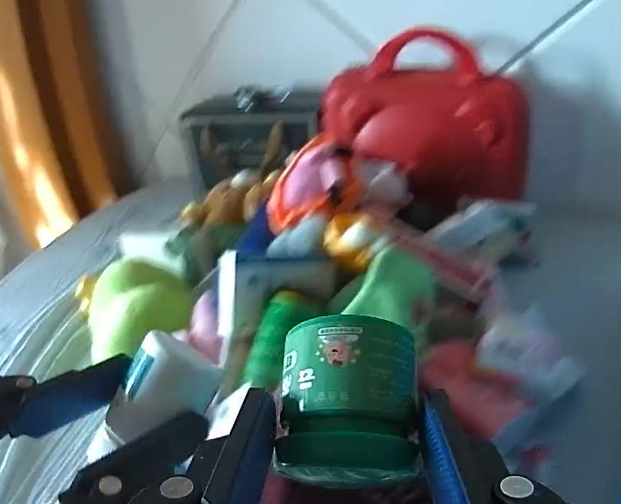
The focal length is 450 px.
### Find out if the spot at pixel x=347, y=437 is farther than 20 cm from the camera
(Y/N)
N

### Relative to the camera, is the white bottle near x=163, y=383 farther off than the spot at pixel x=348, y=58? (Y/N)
N

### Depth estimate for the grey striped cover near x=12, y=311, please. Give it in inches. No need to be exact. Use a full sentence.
The depth of the grey striped cover near x=12, y=311 is 26 in.

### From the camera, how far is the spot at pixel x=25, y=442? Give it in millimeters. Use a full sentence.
Seen from the camera, the spot at pixel x=25, y=442 lies at a depth of 421 mm.

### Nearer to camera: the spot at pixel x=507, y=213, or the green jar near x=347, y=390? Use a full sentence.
Out of the spot at pixel x=507, y=213 and the green jar near x=347, y=390, closest to the camera is the green jar near x=347, y=390.

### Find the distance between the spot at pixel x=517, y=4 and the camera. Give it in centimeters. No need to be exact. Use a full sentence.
The range from the camera to the spot at pixel x=517, y=4 is 56 cm.

